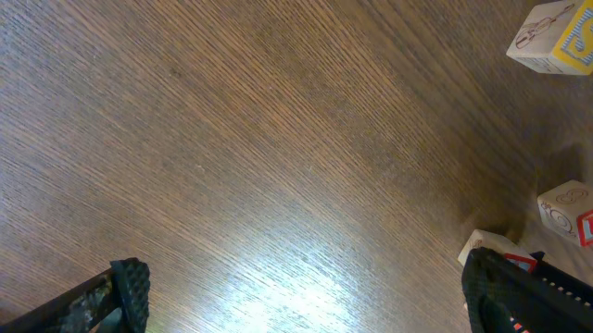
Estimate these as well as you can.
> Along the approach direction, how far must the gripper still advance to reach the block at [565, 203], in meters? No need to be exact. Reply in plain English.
The axial distance from the jaws to the block at [565, 203] is 0.11 m.
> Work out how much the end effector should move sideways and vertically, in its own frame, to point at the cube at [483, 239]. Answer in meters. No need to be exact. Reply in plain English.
The alignment correction needed for the cube at [483, 239] in gripper coordinates is 0.14 m to the right and 0.08 m down.
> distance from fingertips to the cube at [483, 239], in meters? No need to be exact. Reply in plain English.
The cube at [483, 239] is located 0.20 m from the end effector's fingertips.
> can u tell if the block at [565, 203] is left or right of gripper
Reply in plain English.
To center on the block at [565, 203], the arm must translate right.
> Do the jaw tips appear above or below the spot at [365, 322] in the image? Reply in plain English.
The jaw tips appear above the spot at [365, 322] in the image.
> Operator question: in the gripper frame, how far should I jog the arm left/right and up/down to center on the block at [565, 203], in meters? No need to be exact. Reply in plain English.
Aligning the claw with the block at [565, 203] in the end effector's frame takes 0.19 m to the right and 0.04 m down.
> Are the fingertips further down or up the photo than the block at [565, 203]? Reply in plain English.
The fingertips are further down in the photo.
